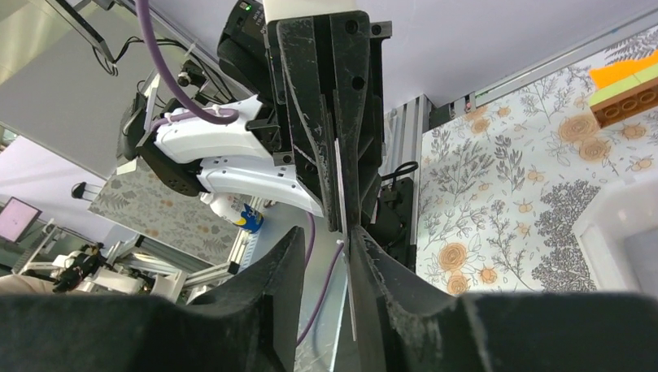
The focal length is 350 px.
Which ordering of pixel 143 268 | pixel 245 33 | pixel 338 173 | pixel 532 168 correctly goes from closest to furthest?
1. pixel 338 173
2. pixel 245 33
3. pixel 532 168
4. pixel 143 268

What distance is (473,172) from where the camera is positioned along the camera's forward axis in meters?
0.508

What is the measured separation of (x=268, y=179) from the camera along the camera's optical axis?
0.485 meters

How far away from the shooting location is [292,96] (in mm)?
202

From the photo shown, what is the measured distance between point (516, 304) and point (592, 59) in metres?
0.581

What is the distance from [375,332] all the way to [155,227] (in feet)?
7.208

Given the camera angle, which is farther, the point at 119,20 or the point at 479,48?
the point at 119,20

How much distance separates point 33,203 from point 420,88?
3.092 meters

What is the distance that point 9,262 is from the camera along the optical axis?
2.614 metres

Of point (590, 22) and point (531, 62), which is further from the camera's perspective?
point (531, 62)

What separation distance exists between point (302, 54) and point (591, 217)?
29.6 centimetres

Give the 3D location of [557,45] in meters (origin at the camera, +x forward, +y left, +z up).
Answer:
(0.571, -0.374, 0.231)

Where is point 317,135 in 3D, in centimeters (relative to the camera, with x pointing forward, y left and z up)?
(19.0, 0.6, 2.7)

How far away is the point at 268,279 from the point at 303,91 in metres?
0.137

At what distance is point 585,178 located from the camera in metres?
0.389

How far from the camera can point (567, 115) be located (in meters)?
0.448

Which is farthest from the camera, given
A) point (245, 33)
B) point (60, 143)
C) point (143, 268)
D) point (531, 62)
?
point (143, 268)

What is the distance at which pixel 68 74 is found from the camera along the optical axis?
1.867 metres

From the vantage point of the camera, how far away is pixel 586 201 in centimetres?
37.5

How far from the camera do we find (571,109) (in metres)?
0.450

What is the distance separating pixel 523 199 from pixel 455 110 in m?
0.259

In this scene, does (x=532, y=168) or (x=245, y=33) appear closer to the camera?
(x=245, y=33)

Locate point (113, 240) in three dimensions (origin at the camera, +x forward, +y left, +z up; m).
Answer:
(2.473, 1.529, -0.390)
